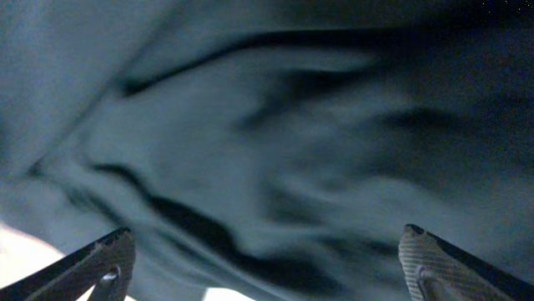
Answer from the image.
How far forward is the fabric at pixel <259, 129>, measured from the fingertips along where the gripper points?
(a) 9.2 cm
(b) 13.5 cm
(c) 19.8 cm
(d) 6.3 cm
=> (a) 9.2 cm
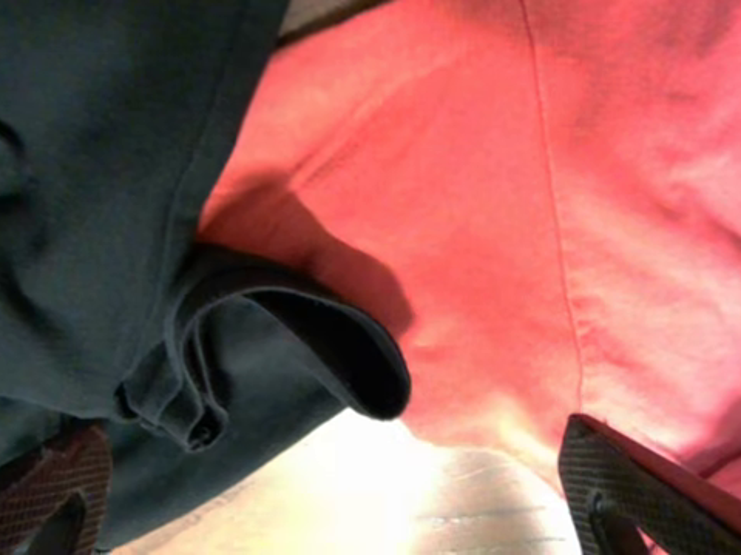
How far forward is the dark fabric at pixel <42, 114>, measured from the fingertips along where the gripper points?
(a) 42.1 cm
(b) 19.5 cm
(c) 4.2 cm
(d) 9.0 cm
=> (d) 9.0 cm
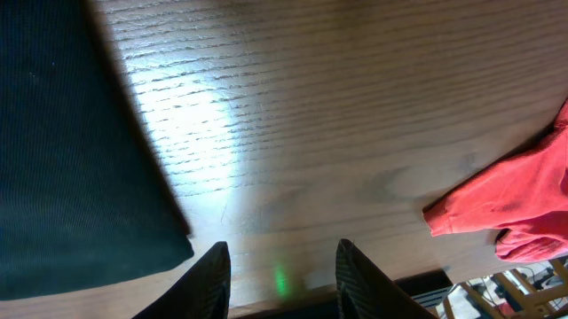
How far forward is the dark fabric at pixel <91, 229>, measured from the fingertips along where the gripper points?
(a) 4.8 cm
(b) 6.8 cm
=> (b) 6.8 cm
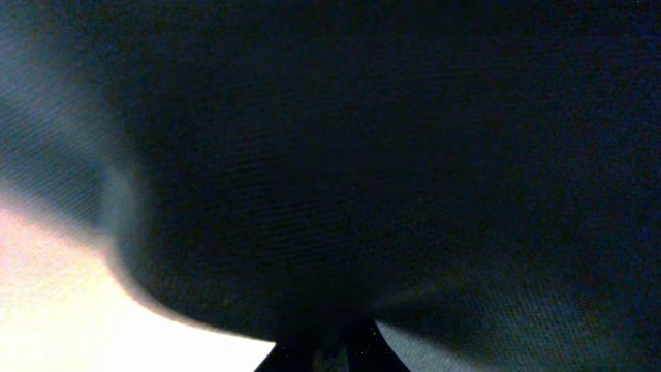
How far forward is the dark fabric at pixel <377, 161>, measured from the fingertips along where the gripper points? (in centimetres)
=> 0.8 cm
